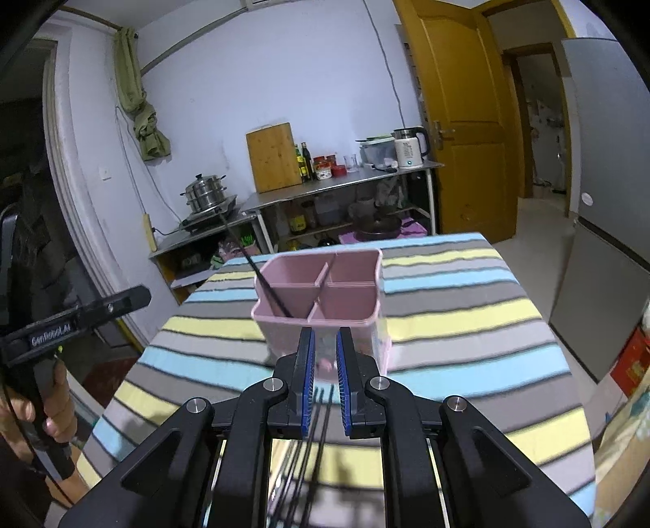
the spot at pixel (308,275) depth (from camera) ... 33 cm
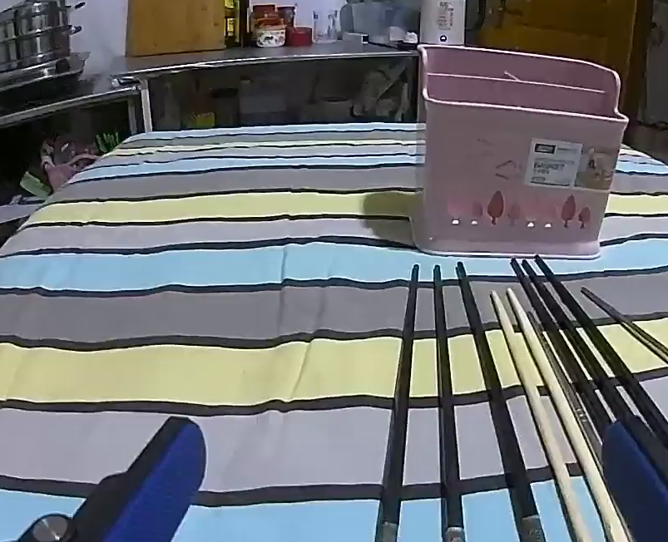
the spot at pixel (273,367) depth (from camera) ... 26 cm
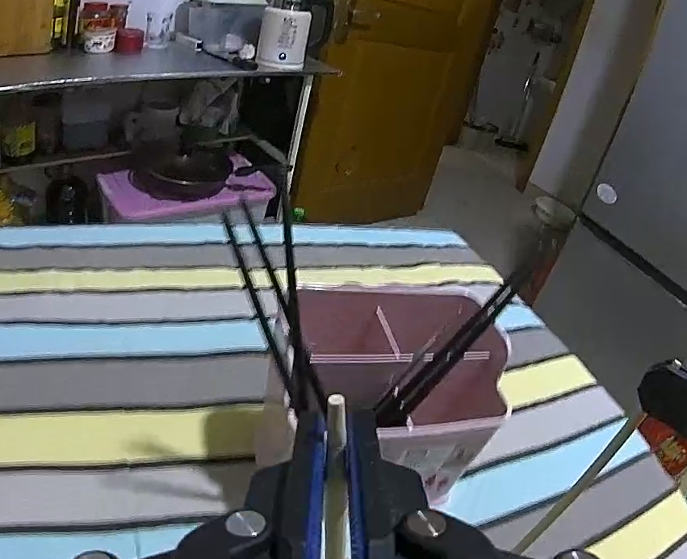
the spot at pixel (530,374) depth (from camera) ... 50 cm
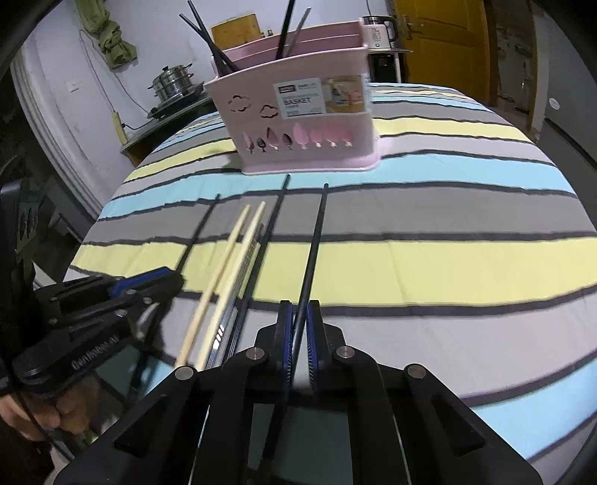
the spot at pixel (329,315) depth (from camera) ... 12 cm
